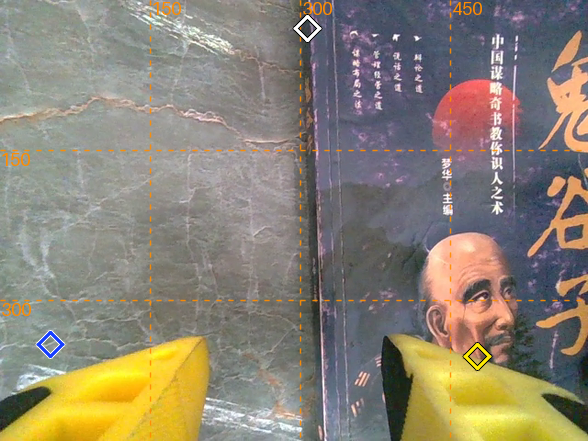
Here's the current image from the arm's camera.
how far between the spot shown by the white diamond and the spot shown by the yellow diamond Straight line: 13.8 centimetres.
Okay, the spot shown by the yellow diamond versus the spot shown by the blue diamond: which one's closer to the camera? I'd say the spot shown by the blue diamond.
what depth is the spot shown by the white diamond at Depth: 13.0 centimetres.
